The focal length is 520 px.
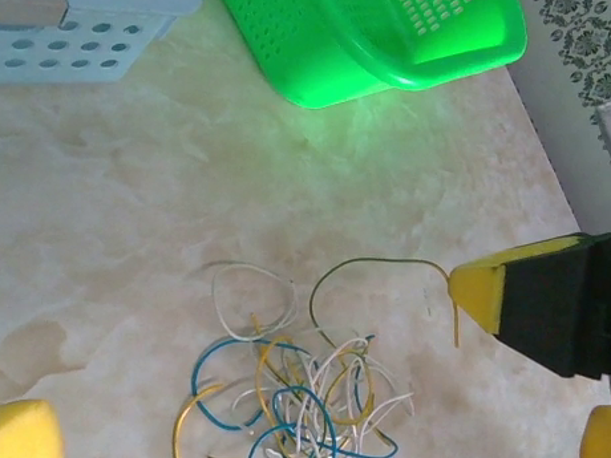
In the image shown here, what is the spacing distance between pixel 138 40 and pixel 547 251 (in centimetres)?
21.4

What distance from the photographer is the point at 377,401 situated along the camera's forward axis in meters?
0.327

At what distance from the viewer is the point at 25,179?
24.4 cm

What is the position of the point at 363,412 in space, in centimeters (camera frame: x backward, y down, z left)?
(-31.6, 11.2, -3.5)

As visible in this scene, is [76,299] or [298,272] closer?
[76,299]

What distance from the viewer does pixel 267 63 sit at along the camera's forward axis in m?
0.351

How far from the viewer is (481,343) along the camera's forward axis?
412 mm

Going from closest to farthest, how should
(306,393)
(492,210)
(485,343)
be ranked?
(306,393)
(485,343)
(492,210)

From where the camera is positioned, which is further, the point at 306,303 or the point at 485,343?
the point at 485,343

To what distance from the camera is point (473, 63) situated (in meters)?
0.351

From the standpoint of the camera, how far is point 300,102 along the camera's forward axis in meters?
0.365

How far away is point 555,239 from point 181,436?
20.5 centimetres

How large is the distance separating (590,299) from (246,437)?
6.92 inches

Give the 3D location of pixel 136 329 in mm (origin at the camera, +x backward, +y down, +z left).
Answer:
(-251, 48, 81)

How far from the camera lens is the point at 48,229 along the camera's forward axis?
0.242 metres

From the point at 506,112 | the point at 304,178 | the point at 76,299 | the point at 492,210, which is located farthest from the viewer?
the point at 506,112

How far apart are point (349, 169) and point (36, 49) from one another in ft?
0.722

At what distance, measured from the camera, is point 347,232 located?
36.2 centimetres

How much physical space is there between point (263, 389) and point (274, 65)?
205mm

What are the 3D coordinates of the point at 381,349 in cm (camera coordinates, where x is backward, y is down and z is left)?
(-34.4, 8.0, -5.1)

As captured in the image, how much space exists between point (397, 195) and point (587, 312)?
21.1 centimetres

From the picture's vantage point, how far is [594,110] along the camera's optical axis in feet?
2.111
